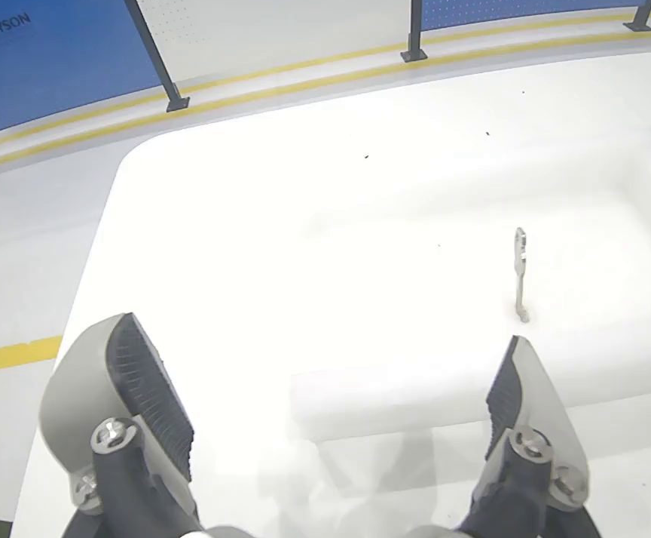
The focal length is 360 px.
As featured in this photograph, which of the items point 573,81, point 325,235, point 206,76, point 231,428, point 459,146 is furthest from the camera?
point 206,76

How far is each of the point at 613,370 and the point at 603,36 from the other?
262.3cm

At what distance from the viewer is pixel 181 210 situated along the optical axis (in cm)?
30.3

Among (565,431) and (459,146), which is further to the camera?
(459,146)

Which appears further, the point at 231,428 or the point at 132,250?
the point at 132,250

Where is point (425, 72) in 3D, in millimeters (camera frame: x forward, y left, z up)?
(2061, -540, 1057)

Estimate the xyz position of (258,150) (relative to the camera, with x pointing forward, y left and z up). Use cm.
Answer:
(34.7, 6.2, 10.9)

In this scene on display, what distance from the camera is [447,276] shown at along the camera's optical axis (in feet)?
0.69

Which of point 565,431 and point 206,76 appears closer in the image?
point 565,431

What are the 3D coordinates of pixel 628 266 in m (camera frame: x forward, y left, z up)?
(0.201, -0.173, 0.002)

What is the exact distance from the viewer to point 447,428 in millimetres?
169

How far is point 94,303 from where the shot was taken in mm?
245

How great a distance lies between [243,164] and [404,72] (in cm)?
208.4

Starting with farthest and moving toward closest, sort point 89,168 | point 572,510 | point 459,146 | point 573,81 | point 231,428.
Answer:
point 89,168, point 573,81, point 459,146, point 231,428, point 572,510

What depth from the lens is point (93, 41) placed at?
206.9 cm

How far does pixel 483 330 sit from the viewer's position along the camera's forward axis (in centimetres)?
18.7

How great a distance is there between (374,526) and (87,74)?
2.81 m

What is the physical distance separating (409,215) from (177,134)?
11.00 inches

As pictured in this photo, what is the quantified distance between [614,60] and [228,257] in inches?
17.17

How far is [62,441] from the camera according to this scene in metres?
0.08

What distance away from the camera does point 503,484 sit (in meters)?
0.07

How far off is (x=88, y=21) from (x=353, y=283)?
2.57m

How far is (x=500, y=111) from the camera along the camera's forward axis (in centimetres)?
33.9
